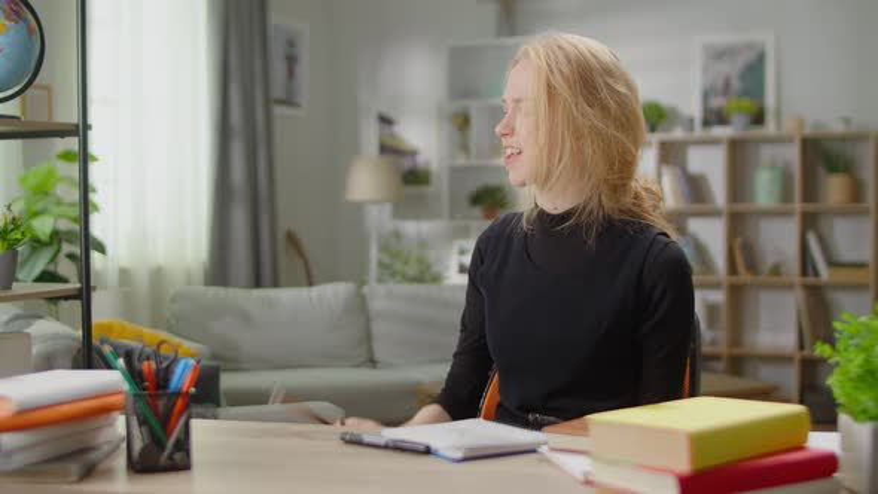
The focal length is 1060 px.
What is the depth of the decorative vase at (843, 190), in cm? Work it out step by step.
Opposite edges: (824, 188), (857, 188)
Physical size ≈ 18.0 cm
Apparent size = 857 - 824 = 33 px
Distance = focal length * physical size / apparent size = 1060 * 18.0 / 33 = 578.2 cm
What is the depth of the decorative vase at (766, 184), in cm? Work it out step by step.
Opposite edges: (768, 164), (768, 205)
Physical size ≈ 23.1 cm
Apparent size = 205 - 164 = 41 px
Distance = focal length * physical size / apparent size = 1060 * 23.1 / 41 = 597.2 cm
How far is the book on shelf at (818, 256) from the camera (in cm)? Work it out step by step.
Opposite edges: (808, 229), (826, 278)
Physical size ≈ 28.9 cm
Apparent size = sqrt((826 - 808)^2 + (278 - 229)^2) = 52 px
Distance = focal length * physical size / apparent size = 1060 * 28.9 / 52 = 589.1 cm
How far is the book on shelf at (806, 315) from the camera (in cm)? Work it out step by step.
Opposite edges: (800, 287), (810, 350)
Physical size ≈ 35.8 cm
Apparent size = sqrt((810 - 800)^2 + (350 - 287)^2) = 64 px
Distance = focal length * physical size / apparent size = 1060 * 35.8 / 64 = 592.9 cm
